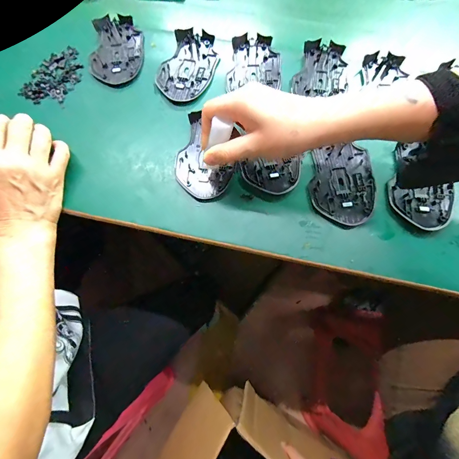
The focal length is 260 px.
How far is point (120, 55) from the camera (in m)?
0.366
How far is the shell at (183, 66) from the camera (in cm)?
36.3
